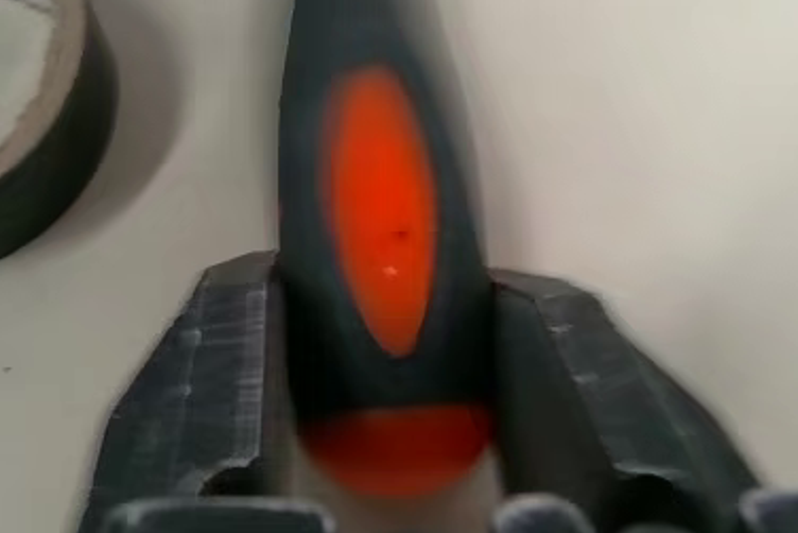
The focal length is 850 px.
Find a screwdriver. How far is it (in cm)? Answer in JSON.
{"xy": [385, 281], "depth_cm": 9.3}
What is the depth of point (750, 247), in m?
0.114
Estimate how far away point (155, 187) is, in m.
0.114
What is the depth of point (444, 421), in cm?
9.4
